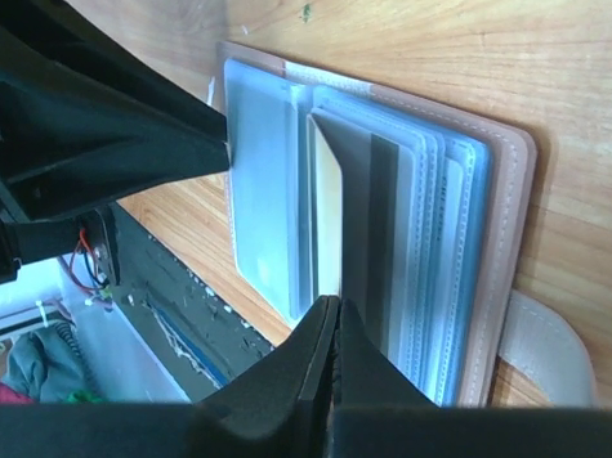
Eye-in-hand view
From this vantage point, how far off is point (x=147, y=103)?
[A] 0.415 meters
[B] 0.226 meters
[B] 0.226 meters
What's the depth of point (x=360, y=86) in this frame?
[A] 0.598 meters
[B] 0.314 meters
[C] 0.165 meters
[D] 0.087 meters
[C] 0.165 meters
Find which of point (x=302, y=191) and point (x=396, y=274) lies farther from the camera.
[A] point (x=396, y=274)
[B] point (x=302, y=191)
[B] point (x=302, y=191)
